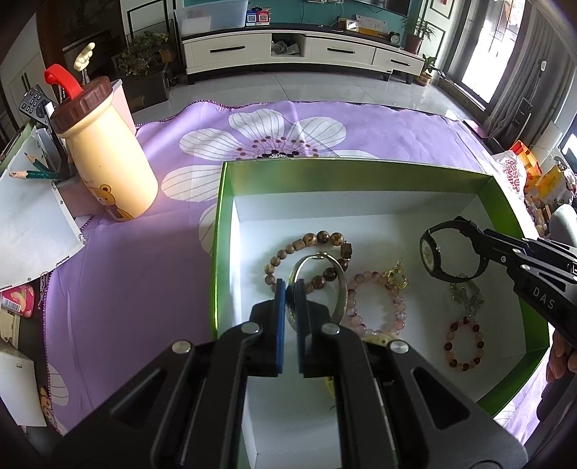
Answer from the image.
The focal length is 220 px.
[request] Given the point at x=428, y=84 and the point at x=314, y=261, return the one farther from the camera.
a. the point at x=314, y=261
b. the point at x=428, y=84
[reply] b. the point at x=428, y=84
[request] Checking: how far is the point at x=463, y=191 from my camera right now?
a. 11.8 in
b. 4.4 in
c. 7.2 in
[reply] c. 7.2 in
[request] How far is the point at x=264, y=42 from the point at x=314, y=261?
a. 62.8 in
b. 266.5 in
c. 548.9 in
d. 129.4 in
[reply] a. 62.8 in
